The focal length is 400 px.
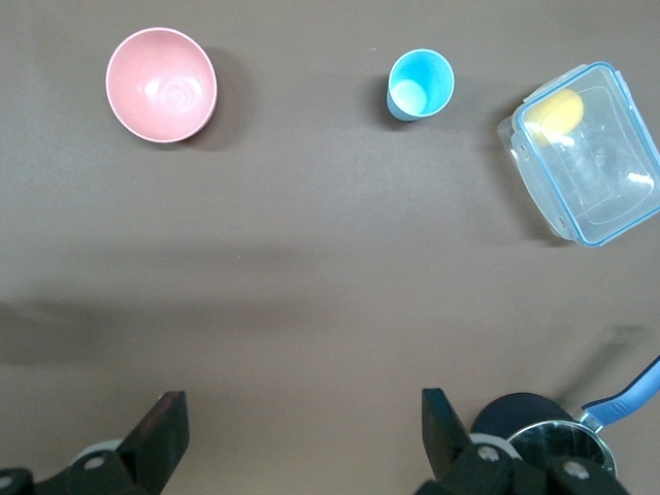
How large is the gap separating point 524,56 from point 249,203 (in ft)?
1.40

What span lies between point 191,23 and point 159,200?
24.0cm

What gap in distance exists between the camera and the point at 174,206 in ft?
1.82

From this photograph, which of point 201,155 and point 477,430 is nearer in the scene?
point 201,155

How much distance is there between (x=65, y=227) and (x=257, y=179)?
0.28 meters

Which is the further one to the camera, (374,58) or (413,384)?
(413,384)

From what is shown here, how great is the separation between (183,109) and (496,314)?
52.2 centimetres

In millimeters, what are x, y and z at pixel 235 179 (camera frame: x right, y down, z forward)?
(-134, -96, 551)

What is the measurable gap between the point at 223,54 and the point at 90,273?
359 millimetres

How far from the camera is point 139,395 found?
589 millimetres

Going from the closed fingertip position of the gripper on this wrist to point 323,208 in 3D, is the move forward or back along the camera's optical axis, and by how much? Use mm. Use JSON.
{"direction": "forward", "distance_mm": 394}

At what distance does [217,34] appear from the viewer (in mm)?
527

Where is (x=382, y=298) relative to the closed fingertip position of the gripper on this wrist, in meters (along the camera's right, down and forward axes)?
(0.082, 0.011, 0.411)

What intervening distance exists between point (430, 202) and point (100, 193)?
46.0 cm

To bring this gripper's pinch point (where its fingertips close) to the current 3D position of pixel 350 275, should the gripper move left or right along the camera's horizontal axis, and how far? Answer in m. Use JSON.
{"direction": "right", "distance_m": 0.036}

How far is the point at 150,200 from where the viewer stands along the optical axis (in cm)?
55.3

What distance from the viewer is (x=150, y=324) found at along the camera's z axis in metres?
0.57

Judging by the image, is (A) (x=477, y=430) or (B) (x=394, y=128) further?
(A) (x=477, y=430)

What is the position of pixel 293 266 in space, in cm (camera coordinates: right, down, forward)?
(-5.5, 2.5, 56.7)

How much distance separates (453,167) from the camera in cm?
55.3

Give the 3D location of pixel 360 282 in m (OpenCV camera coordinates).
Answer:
(0.040, 0.047, 0.571)

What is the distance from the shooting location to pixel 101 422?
0.59 meters

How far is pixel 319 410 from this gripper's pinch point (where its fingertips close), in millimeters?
468

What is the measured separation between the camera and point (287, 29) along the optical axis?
52.8cm

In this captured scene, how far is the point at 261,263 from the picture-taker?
56.6 centimetres
